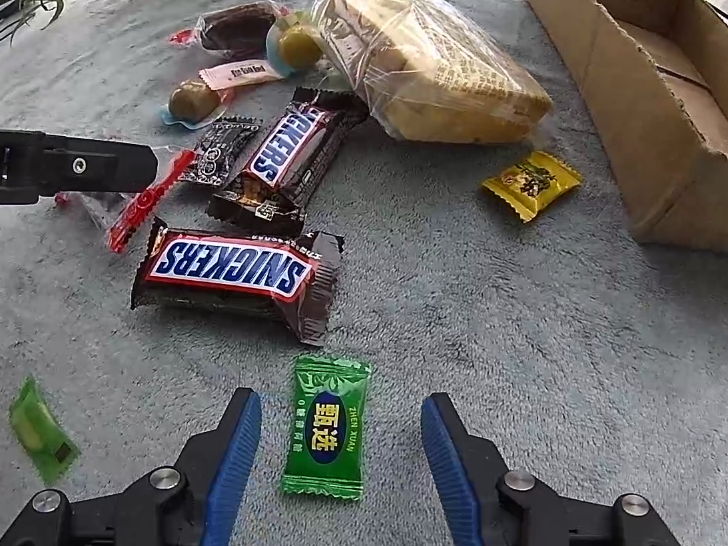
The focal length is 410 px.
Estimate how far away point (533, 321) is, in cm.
13.8
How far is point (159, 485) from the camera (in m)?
0.070
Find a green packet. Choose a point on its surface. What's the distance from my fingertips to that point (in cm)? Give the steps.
Where the fingertips would meet: at (339, 410), depth ≈ 12.9 cm
Green packet: at (328, 388), depth ≈ 13.1 cm
Forward = object depth − fingertip depth = 13.1 − 12.9 = 0.2 cm
Right of the fingertips ≈ -0.4 cm
Down from the fingertips ≈ -0.7 cm
Distance = √(forward² + right² + down²) = √(0.2² + (-0.4)² + (-0.7)²) = 0.8 cm
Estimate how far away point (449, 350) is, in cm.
13.7
